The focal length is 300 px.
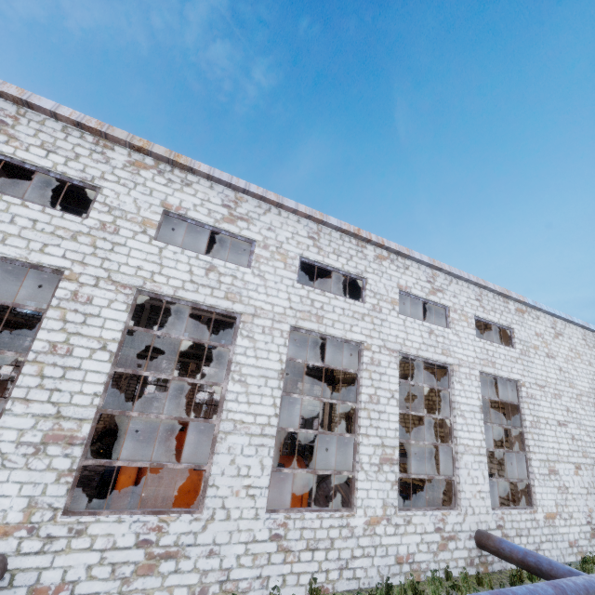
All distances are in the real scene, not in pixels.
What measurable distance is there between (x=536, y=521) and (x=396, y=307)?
33.8ft

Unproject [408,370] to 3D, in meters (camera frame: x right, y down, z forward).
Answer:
(7.94, 5.21, 21.25)

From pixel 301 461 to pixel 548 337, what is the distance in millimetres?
14551

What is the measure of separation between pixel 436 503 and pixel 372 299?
45.4ft

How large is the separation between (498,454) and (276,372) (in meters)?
13.2

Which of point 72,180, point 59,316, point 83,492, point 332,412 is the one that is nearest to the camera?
point 59,316

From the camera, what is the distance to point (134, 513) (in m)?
6.74

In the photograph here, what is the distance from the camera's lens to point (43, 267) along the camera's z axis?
23.7ft

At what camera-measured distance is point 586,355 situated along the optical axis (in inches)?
676

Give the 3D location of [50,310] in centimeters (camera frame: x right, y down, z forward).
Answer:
(-577, 29, 695)

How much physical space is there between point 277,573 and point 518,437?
12.4 m

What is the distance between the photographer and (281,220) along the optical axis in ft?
34.3

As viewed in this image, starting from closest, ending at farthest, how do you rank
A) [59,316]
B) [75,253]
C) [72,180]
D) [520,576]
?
[59,316]
[75,253]
[72,180]
[520,576]

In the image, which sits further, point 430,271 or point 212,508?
point 430,271

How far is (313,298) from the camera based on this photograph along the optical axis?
33.4 feet

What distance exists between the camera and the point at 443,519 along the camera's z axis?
10078 millimetres

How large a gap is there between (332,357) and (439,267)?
1904 cm

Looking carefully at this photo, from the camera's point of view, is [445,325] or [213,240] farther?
[213,240]

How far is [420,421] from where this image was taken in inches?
757

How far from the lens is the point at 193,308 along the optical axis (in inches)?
360

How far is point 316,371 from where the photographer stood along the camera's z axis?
29797 mm

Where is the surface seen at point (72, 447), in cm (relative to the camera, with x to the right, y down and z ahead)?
(-491, 327, 647)

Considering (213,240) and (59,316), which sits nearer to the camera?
(59,316)
